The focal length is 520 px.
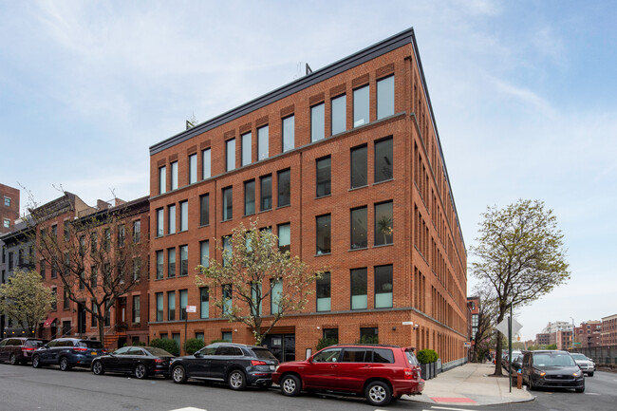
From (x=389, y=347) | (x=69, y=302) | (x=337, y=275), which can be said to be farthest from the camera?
(x=69, y=302)

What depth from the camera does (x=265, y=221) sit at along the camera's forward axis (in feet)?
105

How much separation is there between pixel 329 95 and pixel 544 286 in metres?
18.5

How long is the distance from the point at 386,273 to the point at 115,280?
19093 mm

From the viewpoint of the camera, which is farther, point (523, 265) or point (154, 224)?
point (154, 224)

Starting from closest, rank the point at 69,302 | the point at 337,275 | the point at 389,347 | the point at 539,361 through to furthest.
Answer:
1. the point at 389,347
2. the point at 539,361
3. the point at 337,275
4. the point at 69,302

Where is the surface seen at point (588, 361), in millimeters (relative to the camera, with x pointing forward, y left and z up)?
(36031, -19564, -10858)

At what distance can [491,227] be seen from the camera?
34.5 meters

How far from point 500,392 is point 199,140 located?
26147 mm

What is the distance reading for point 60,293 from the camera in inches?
1957

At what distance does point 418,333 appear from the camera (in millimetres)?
27375

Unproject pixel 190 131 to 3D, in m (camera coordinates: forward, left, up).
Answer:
(38.41, 8.79, 5.50)

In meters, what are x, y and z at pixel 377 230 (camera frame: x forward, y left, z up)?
(26.91, -3.58, -1.29)

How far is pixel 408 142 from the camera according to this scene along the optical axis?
2623cm

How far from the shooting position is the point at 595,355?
5928cm

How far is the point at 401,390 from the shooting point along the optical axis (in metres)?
15.0

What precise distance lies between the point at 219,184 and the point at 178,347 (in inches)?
462

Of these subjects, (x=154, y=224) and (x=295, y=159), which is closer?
(x=295, y=159)

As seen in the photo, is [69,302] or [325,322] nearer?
[325,322]

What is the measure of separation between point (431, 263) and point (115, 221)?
2227 cm

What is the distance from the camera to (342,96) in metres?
29.5

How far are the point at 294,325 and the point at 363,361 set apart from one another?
13.8 meters

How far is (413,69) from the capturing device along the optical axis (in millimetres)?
27469
